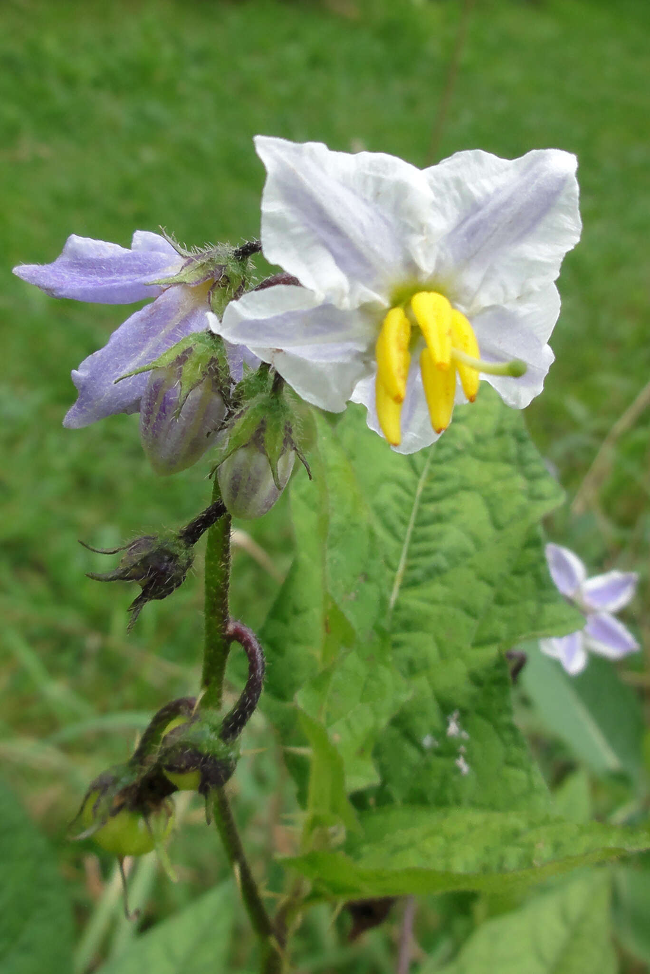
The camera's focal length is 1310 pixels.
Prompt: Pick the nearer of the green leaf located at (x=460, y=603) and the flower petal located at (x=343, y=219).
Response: flower petal

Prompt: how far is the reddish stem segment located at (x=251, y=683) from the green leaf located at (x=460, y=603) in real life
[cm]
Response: 3.5

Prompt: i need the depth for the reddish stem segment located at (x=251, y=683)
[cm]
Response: 11.9

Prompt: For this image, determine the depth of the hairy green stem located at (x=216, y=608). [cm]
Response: 12.0

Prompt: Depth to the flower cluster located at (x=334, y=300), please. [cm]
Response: 10.8

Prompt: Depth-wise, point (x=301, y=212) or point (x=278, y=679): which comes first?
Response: point (x=301, y=212)

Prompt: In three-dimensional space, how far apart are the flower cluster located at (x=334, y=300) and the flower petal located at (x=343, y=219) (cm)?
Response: 0.7

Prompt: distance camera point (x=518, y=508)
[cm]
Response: 14.7

